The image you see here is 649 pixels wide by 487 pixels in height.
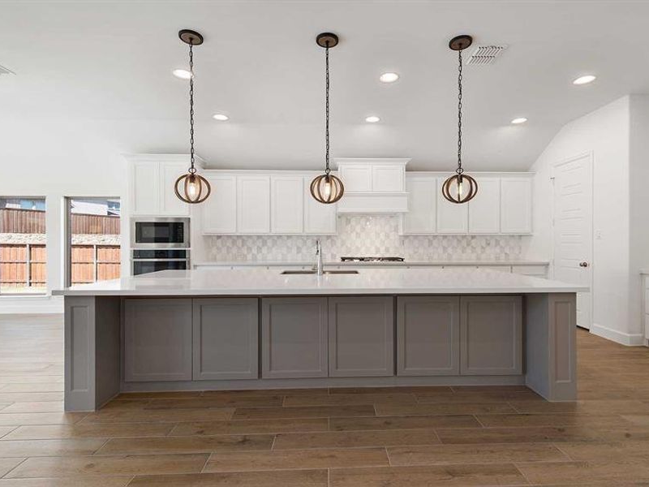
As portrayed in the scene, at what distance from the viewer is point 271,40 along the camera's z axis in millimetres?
3434

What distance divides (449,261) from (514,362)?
3443mm

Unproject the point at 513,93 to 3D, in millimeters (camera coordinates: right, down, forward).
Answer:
(2166, -1708, 4592)

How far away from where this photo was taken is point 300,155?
6.63 meters

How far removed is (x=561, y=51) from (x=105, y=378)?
15.3 feet

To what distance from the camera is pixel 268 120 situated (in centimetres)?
558

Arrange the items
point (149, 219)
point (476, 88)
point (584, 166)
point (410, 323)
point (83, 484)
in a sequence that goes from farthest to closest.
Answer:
point (149, 219) → point (584, 166) → point (476, 88) → point (410, 323) → point (83, 484)

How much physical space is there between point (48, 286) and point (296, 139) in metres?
4.94

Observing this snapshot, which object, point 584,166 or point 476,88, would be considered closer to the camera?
point 476,88

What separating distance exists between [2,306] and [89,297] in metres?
5.48

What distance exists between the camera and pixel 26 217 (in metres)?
7.15

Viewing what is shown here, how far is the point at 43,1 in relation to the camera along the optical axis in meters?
2.95

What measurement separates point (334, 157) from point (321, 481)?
525 cm

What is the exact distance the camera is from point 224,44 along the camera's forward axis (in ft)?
11.5

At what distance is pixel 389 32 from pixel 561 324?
2.64 metres

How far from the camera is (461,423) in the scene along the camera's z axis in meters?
2.68

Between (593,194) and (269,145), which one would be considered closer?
(593,194)

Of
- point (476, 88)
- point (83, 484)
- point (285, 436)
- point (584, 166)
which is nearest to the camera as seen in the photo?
point (83, 484)

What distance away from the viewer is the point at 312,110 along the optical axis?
5.16 m

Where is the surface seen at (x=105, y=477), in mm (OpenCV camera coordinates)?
(-1122, 1205, 2150)

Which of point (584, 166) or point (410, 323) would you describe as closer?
point (410, 323)

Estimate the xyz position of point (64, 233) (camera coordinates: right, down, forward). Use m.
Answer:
(-4.39, -0.17, 7.10)

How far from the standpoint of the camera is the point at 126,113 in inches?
211
